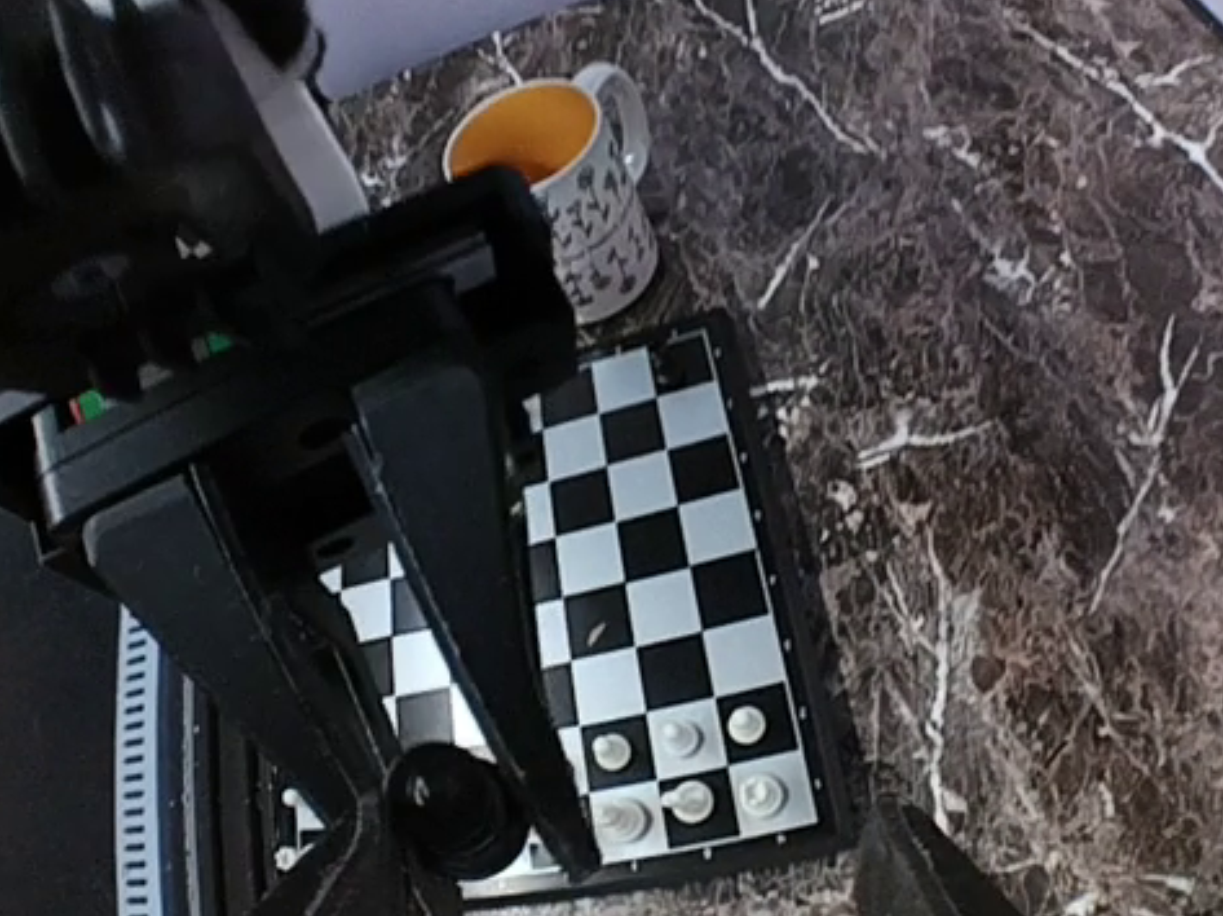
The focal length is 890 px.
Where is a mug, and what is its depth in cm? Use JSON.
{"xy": [577, 182], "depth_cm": 42.2}
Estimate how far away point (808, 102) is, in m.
0.559
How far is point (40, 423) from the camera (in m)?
0.115
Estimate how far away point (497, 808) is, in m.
0.113
